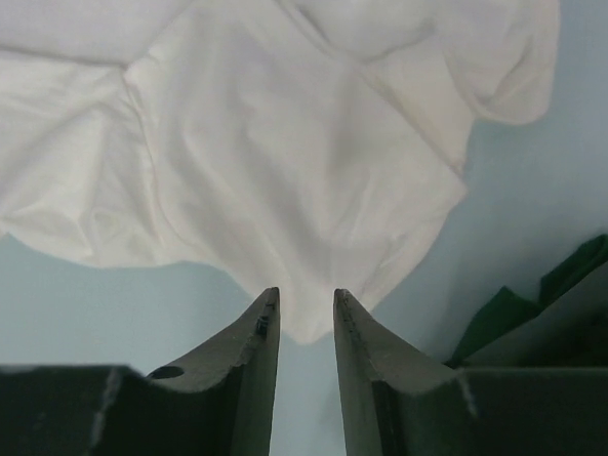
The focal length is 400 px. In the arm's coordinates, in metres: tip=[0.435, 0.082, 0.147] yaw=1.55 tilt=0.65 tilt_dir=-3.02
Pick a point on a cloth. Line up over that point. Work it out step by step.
Cloth: at (278, 143)
Spot straight below the gripper: (325, 234)
Error right in the picture: about -0.028 m
Error up in the picture: about 0.054 m
Picture right, in the arm's axes = (cos(yaw), sin(yaw)) = (cos(1.55), sin(1.55)) = (0.021, 1.000)
Picture up, in the arm's axes = (-sin(yaw), cos(yaw)) = (-1.000, 0.021)
Move = error right * picture right + error up * picture up = -0.028 * (0.021, 1.000) + 0.054 * (-1.000, 0.021) = (-0.055, -0.027) m
Target = tip + move = (0.435, 0.082) + (-0.055, -0.027) = (0.380, 0.055) m
Distance to move = sqrt((-0.055)^2 + (-0.027)^2) = 0.061 m
Lined up to begin with (within 0.02 m)? 0.061 >= 0.02, so no
